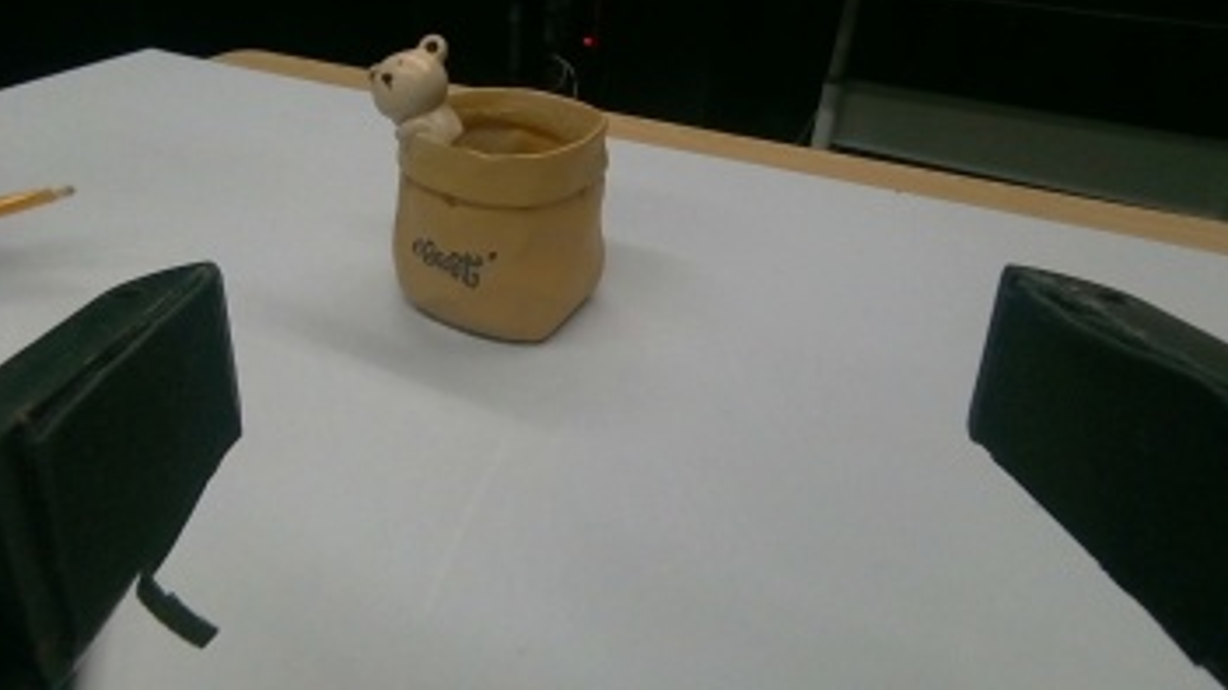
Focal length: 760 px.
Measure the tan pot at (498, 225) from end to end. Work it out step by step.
True size ≈ 10.2 cm
Edge pixels: (495, 338), (504, 89)
Size in pixels = √((504 - 495)² + (338 - 89)²) = 249 px
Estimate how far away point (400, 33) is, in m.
1.54
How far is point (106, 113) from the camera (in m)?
0.51
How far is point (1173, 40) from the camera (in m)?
1.31
